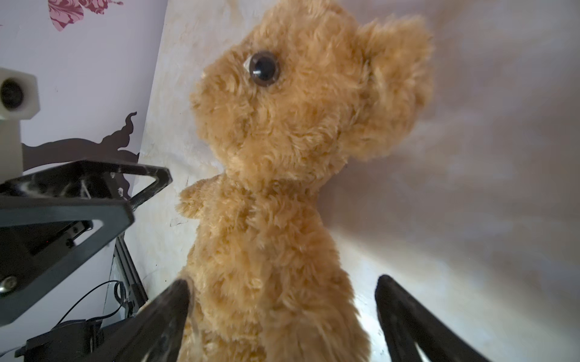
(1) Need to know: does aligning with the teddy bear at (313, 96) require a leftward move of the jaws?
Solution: no
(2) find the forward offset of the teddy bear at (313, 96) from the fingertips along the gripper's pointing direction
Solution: approx. 4 cm
